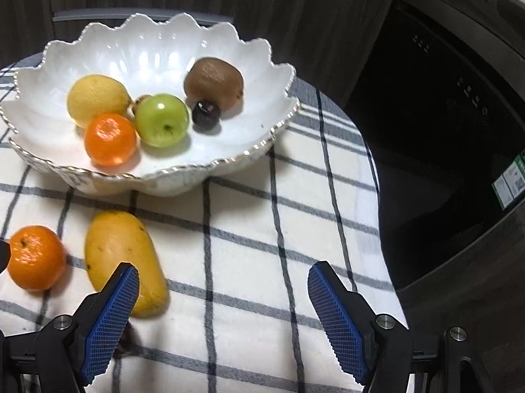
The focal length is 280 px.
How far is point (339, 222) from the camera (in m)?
0.23
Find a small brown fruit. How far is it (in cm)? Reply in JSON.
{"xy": [212, 79], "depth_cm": 25.2}
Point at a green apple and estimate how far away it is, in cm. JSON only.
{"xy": [160, 116], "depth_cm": 21.6}
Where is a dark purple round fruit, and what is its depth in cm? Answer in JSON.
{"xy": [205, 116], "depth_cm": 25.0}
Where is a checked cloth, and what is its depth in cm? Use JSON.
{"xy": [237, 377], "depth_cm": 14.7}
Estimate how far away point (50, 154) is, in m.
0.20
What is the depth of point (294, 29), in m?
0.65
